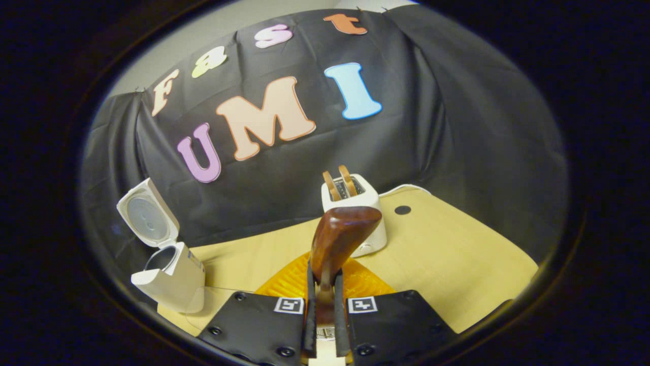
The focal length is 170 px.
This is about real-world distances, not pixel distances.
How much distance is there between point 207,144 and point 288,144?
40.1 cm

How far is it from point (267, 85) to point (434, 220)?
83.6 centimetres

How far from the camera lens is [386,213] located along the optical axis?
19.76 inches

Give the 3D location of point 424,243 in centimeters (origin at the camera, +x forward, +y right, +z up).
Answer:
(32.7, 24.3, -15.6)

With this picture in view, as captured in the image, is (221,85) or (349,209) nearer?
(349,209)

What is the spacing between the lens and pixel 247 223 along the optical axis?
742 millimetres

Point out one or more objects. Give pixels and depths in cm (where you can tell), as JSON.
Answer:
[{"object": "spoon", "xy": [338, 239], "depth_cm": 7.9}, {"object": "toaster", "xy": [369, 196], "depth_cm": 32.9}, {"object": "open cooker", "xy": [172, 276]}]

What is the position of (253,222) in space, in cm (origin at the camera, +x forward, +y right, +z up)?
(74.3, -35.7, -19.9)

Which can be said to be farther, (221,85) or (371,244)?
(221,85)

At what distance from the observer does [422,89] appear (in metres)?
0.523

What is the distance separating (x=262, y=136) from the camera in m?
0.615

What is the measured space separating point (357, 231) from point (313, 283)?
0.052m

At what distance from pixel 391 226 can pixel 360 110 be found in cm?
50.7

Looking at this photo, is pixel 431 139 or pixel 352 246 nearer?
pixel 352 246

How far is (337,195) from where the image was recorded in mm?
389

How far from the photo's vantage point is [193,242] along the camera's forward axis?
0.677 meters

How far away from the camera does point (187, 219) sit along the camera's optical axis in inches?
27.15

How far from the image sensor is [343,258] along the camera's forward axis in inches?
3.47
